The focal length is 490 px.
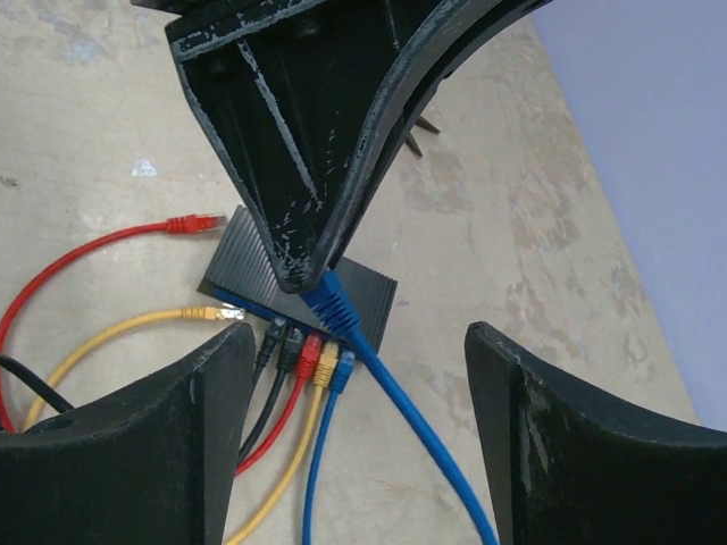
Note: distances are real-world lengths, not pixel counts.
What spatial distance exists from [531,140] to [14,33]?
0.51m

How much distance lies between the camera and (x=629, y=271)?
1.895 feet

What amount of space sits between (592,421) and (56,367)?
0.33 metres

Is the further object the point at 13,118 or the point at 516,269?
the point at 516,269

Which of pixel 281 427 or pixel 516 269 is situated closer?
pixel 281 427

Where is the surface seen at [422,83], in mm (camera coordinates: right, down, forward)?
(17, -55, 145)

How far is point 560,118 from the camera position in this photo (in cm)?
62.6

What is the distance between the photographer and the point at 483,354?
126 millimetres

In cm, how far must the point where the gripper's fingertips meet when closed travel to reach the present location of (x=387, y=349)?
26.4

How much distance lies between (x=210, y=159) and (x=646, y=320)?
499mm

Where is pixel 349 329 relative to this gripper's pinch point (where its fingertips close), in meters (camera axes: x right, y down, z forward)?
(-0.004, -0.008, 0.024)

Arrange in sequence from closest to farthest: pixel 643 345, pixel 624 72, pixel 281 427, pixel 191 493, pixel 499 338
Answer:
pixel 191 493 < pixel 499 338 < pixel 281 427 < pixel 643 345 < pixel 624 72

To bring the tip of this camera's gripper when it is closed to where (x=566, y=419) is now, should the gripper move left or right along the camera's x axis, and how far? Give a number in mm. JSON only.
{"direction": "right", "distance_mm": 33}

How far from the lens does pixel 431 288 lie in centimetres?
44.8

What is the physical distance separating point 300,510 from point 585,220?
0.45 m

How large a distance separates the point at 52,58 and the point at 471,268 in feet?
1.28

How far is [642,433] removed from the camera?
67 mm

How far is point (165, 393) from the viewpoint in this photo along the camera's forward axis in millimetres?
89

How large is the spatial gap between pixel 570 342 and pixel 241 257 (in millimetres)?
341

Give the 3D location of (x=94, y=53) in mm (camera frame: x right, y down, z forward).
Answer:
(-213, -173, 391)

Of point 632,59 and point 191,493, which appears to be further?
point 632,59

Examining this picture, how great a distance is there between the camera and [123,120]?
15.05 inches

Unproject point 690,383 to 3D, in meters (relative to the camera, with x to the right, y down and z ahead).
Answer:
(0.369, 0.125, 0.548)

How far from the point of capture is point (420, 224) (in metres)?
0.47

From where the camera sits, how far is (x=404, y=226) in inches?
18.10

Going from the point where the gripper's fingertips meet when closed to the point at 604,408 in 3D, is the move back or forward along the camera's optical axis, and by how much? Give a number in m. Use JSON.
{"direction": "back", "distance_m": 0.066}

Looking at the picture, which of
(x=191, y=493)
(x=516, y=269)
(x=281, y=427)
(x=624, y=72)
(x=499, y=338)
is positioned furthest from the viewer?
(x=624, y=72)
